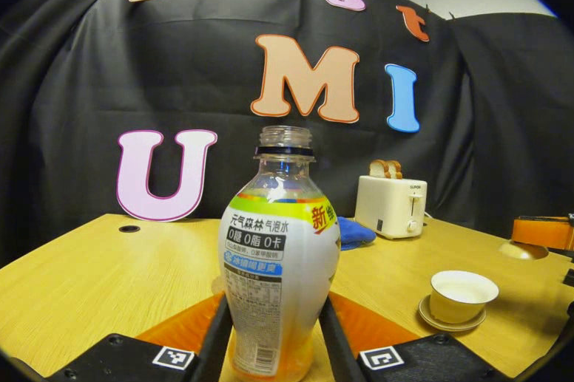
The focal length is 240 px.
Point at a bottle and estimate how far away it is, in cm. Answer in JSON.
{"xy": [279, 231], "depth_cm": 9.5}
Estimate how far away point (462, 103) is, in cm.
76.7
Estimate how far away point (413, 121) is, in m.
0.72
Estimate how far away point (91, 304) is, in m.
0.18
